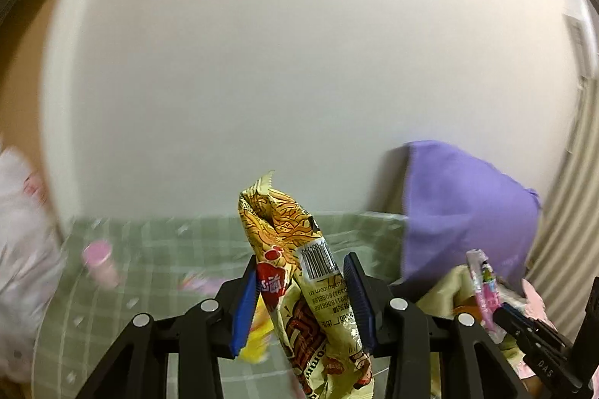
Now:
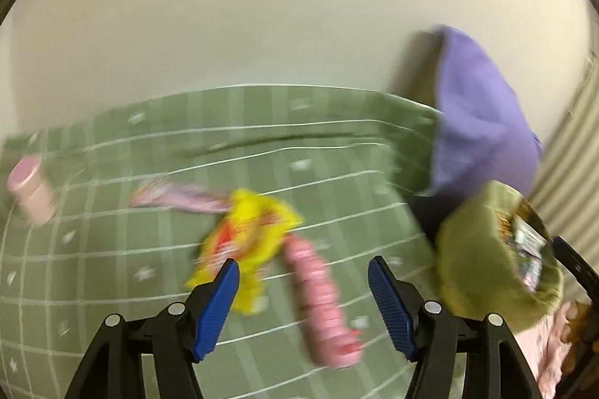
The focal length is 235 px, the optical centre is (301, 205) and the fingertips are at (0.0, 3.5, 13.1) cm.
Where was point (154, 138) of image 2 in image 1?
[195, 244]
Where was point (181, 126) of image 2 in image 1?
[214, 238]
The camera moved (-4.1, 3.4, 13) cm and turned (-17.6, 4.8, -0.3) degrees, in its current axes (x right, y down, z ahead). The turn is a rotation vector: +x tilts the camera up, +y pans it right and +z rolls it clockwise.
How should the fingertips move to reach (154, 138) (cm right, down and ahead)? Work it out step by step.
Match in image 1: (195, 244)
Lens distortion: too large to triangulate
Estimated depth ≈ 22.7 cm
Right of the camera ≈ -17.3 cm
Down from the camera ≈ -7.9 cm
Offset = (right, down, depth) − fingertips = (-17.3, -7.9, 22.7) − (0.0, 3.5, 13.1) = (-17.3, -11.4, 9.6) cm
Is that point where the fingertips would close? no
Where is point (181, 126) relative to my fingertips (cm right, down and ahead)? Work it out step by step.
Match in image 1: (214, 238)
Lens distortion: too large to triangulate
Estimated depth ≈ 23.1 cm
Right of the camera ≈ -13.8 cm
Down from the camera ≈ -9.1 cm
Offset = (right, down, depth) − fingertips = (-13.8, -9.1, 23.1) − (0.0, 3.5, 13.1) = (-13.8, -12.6, 10.0) cm
Is that point where the fingertips would close? no
